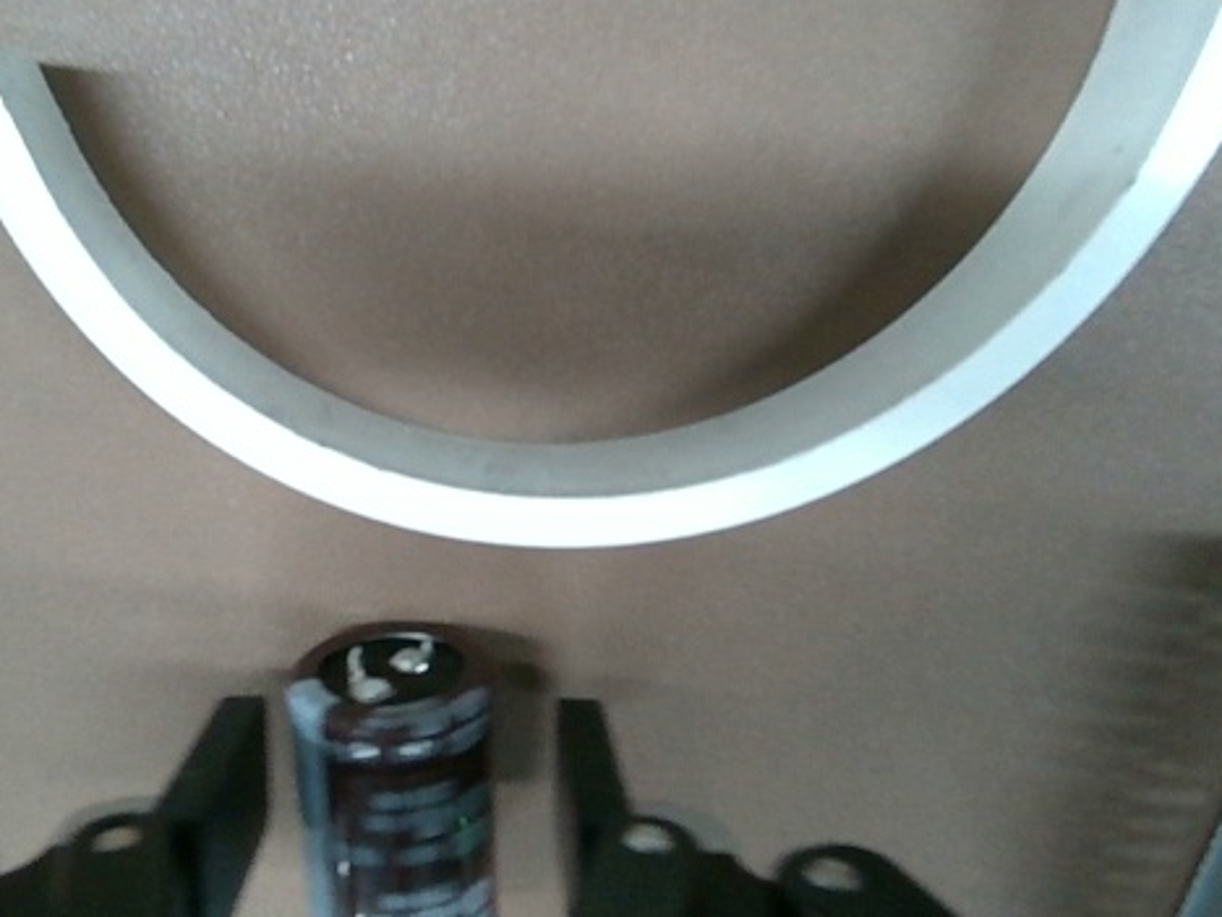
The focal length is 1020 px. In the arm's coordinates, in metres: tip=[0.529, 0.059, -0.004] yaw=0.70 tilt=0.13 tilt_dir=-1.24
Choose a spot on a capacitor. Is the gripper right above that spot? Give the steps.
Capacitor: pixel (390, 701)
Going straight down, the gripper lands at: (407, 788)
Error right in the image: about 0.001 m
Error up in the image: about 0.027 m
Image right, in the arm's axes = (cos(yaw), sin(yaw)) = (cos(0.70), sin(0.70)) = (0.765, 0.644)
Image up, in the arm's axes = (-sin(yaw), cos(yaw)) = (-0.644, 0.765)
Move = error right * image right + error up * image up = 0.001 * (0.765, 0.644) + 0.027 * (-0.644, 0.765) = (-0.017, 0.021) m
New position = tip + move = (0.529, 0.059) + (-0.017, 0.021) = (0.512, 0.080) m
Length of the move = sqrt((-0.017)^2 + 0.021^2) = 0.027 m
Lined up (within 0.02 m)? 0.027 >= 0.02, so no
